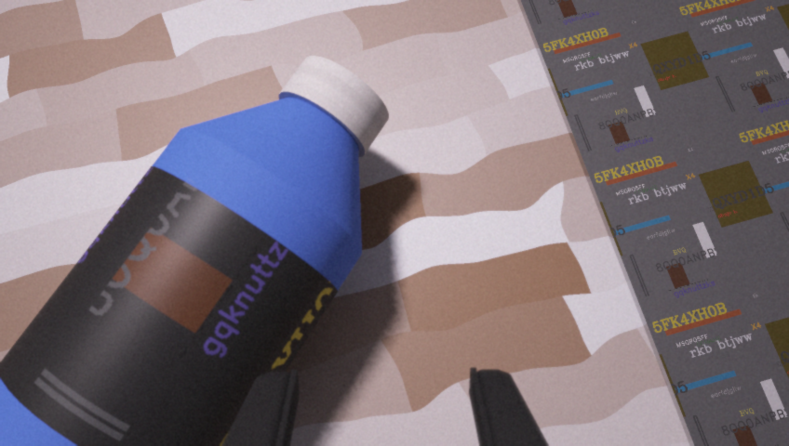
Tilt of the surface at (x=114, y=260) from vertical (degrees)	69
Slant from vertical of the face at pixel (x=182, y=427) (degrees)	41
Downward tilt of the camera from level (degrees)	74
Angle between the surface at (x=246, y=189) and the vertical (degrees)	81
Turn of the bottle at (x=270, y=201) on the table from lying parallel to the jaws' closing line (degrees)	57
